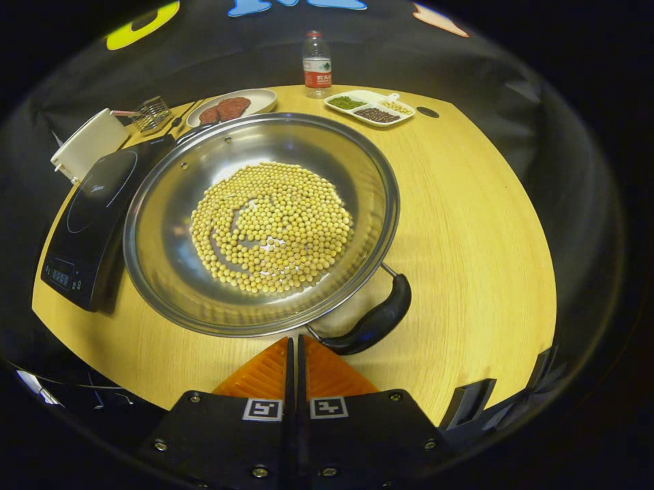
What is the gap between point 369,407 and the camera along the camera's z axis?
2.45 inches

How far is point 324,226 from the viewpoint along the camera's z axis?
0.707 ft

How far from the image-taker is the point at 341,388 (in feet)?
0.272

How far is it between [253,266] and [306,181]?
0.124 metres

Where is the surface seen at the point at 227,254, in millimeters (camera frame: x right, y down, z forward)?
(-100, 11, 204)

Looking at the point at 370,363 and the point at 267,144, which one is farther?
the point at 267,144

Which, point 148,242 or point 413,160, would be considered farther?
point 413,160

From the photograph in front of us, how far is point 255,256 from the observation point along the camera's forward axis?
0.204m

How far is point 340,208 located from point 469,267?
6.77 inches

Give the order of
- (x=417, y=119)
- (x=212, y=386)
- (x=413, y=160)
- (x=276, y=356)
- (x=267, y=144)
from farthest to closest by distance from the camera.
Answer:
(x=417, y=119) → (x=413, y=160) → (x=267, y=144) → (x=212, y=386) → (x=276, y=356)

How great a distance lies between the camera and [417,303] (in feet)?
0.662

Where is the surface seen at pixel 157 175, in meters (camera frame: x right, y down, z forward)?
(-0.190, -0.094, 0.183)

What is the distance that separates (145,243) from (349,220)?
0.211m

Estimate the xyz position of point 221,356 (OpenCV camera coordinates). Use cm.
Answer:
(-10.0, 12.8, 17.1)

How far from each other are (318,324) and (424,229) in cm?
17.0

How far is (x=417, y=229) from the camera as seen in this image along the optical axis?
0.794 feet

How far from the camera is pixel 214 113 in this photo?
35.0 centimetres

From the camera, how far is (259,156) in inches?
9.75

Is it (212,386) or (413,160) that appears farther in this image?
(413,160)

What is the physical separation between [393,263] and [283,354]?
0.154 meters

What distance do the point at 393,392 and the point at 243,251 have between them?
0.189m

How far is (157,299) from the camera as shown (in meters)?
0.128

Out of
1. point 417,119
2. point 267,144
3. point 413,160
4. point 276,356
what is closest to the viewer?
point 276,356
